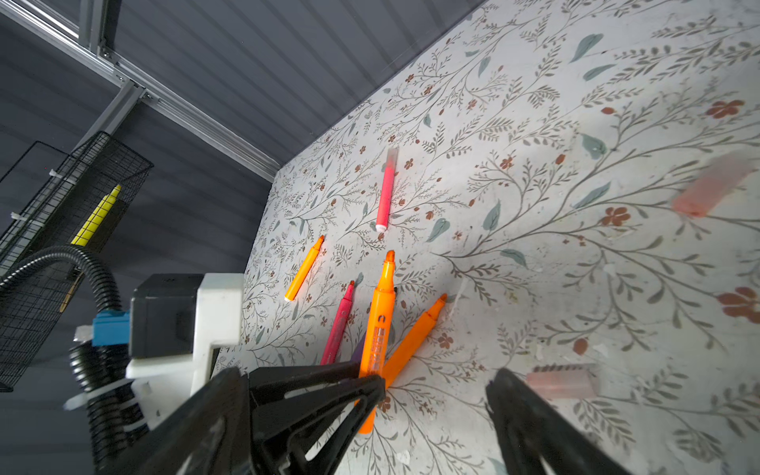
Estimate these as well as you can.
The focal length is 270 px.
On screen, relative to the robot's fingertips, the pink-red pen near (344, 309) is higher.
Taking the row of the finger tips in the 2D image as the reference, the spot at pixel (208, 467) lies below it.
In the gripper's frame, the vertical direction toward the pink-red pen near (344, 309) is down.
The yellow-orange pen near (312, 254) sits 0.378 meters from the gripper's fingertips.
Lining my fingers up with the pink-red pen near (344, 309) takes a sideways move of 0.025 meters left.
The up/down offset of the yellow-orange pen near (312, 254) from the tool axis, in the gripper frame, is 0.153 meters down.
